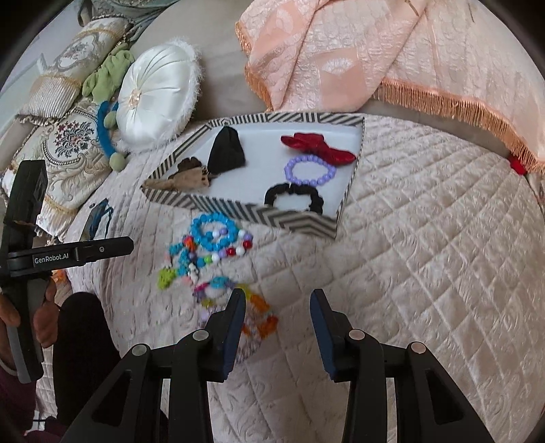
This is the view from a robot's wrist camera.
The depth of the surface at (404, 270) is 16.5 cm.
The range from the camera to the surface at (302, 334) is 15.6 cm.
The estimated depth of the surface at (360, 109) from the camera is 35.8 cm.
Seen from the camera, the surface at (202, 240) lies at a depth of 22.5 cm.
Between the surface at (288, 252) and the surface at (335, 283), the one that comes first in depth is the surface at (335, 283).
The estimated depth of the surface at (343, 244) from the camera is 19.7 cm.
distance from the surface at (302, 334) to the surface at (288, 252) is roughly 8.1 cm
